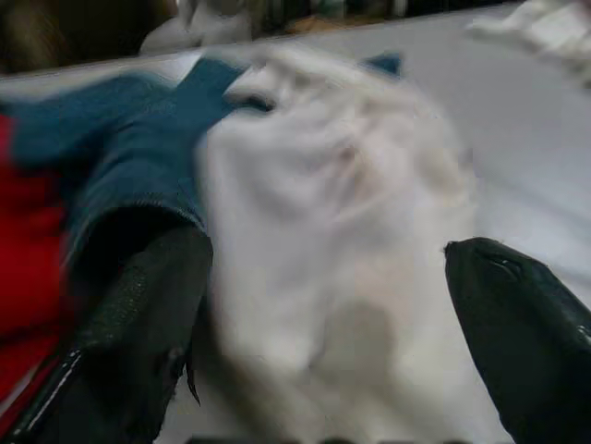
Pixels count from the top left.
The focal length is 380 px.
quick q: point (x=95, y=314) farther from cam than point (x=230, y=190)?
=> no
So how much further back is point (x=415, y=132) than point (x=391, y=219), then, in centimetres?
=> approx. 6 cm
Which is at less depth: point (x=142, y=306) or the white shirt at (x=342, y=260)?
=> point (x=142, y=306)
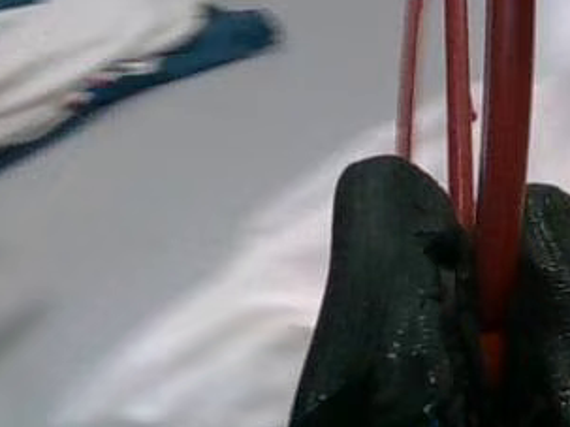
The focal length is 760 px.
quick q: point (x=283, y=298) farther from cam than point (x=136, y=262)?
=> no
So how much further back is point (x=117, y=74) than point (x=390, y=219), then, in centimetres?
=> approx. 45 cm
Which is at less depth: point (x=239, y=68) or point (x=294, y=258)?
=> point (x=294, y=258)
